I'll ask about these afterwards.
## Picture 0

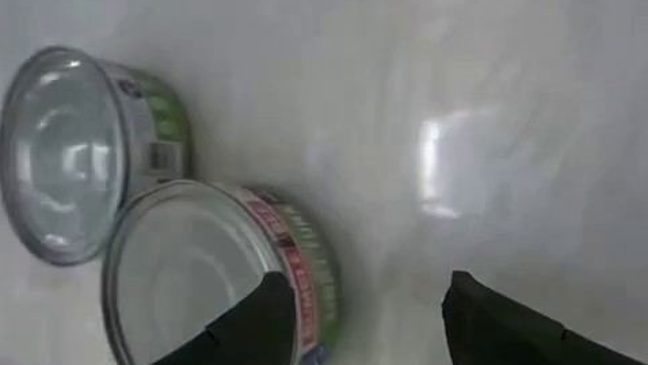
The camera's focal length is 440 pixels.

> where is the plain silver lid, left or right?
left
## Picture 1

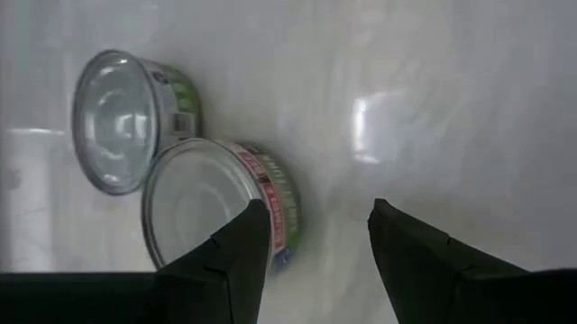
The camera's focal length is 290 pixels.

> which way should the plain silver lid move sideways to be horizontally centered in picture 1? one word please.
right
